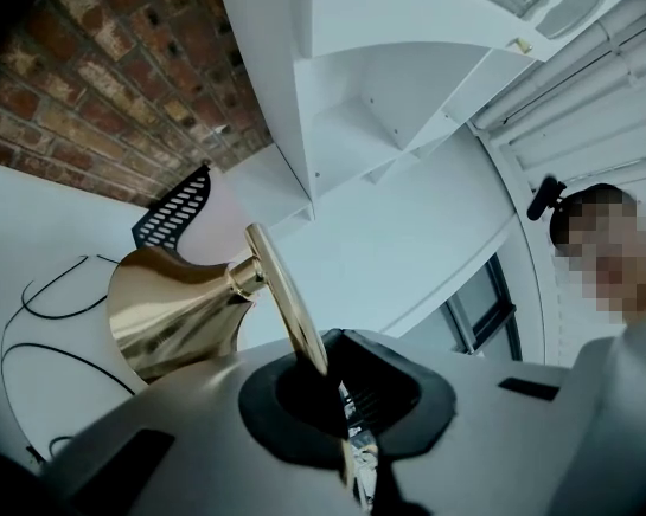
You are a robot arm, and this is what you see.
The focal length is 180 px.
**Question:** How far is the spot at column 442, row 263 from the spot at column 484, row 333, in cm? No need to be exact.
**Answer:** Approximately 122cm.

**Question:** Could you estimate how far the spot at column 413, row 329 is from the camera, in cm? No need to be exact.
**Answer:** Approximately 130cm.

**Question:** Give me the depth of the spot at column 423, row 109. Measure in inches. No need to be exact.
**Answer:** Approximately 11in.

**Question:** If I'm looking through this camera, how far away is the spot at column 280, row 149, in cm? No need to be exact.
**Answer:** Approximately 46cm.

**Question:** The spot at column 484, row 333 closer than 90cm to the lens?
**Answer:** Nope.

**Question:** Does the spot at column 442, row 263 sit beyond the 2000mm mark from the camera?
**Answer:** Nope.

